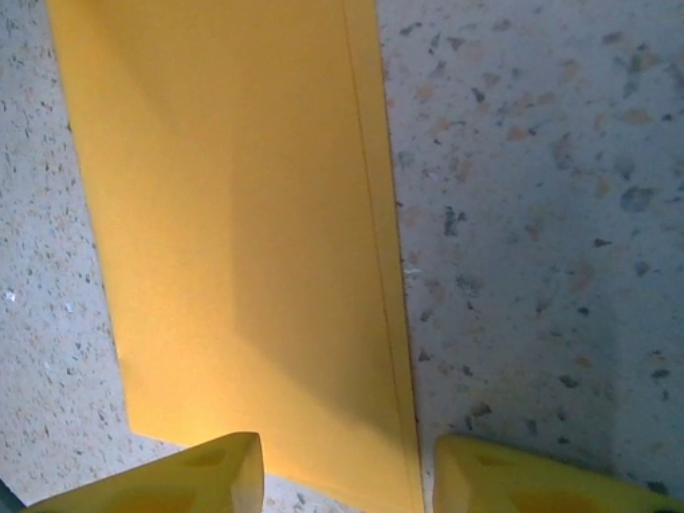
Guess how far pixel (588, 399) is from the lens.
7.4 centimetres
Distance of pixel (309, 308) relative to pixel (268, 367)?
2.0 centimetres
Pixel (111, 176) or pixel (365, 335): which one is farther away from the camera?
pixel (111, 176)
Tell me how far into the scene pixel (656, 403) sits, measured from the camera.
6.9 centimetres
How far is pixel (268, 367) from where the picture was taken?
11.6 centimetres
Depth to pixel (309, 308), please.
10.5 centimetres
